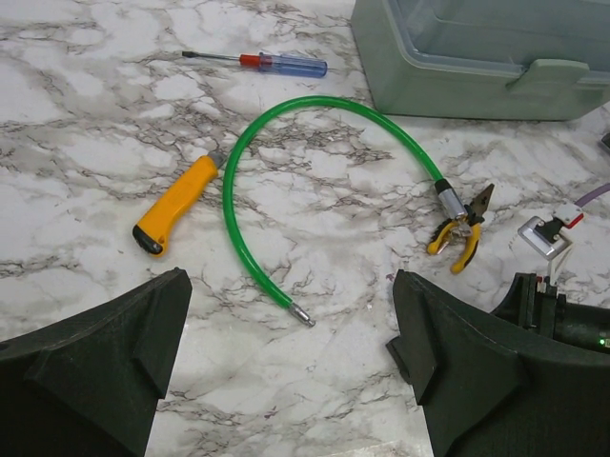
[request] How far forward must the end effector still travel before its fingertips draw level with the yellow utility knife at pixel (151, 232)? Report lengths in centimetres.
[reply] 15.4 centimeters.
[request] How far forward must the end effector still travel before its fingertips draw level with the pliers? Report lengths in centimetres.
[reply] 22.6 centimeters.
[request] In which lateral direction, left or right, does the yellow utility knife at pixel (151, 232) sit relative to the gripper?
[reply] Left.
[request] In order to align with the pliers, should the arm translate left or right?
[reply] Right.
